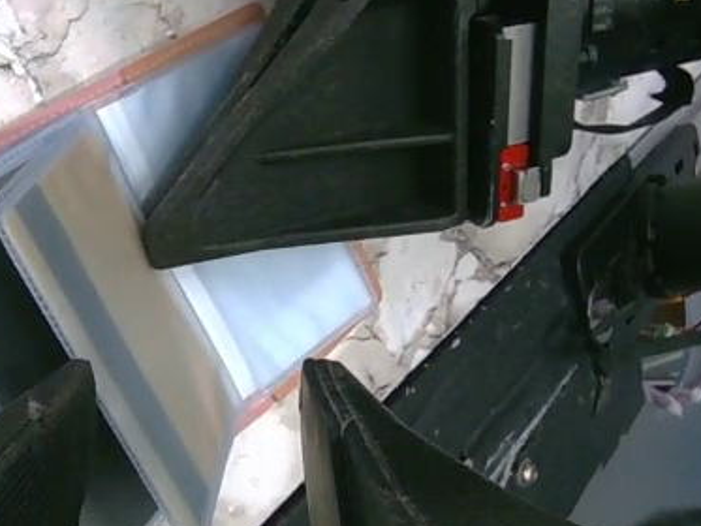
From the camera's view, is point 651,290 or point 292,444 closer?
point 292,444

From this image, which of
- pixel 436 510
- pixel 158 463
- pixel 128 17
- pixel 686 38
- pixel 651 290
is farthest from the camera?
pixel 651 290

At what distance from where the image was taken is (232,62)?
22.6 cm

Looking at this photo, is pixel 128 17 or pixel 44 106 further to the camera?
pixel 128 17

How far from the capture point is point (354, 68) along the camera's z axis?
0.641 feet

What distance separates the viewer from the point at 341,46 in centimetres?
19.2

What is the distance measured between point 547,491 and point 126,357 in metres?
0.267

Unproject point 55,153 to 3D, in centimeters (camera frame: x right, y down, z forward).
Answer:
(-6.3, -2.4, 16.8)

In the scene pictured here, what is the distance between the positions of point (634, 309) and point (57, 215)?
357 millimetres

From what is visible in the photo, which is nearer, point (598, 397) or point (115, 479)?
point (115, 479)

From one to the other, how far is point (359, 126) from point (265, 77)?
0.085 ft

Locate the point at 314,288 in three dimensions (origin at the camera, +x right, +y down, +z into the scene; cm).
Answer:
(-1.2, 0.8, 25.4)

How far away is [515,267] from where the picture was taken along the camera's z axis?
37.2 centimetres

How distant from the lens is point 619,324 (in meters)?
0.434

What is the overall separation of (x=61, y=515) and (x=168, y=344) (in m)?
0.082

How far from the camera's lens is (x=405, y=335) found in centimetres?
30.2

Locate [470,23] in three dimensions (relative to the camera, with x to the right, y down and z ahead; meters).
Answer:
(0.027, -0.055, 0.192)

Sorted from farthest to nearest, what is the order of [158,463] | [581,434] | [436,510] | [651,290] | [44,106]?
1. [651,290]
2. [581,434]
3. [44,106]
4. [158,463]
5. [436,510]

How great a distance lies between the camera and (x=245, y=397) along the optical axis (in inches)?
9.09

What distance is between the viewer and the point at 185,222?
7.61 inches

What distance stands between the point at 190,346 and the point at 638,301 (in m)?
0.308

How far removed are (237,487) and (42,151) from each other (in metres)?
0.115

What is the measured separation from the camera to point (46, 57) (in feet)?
0.617
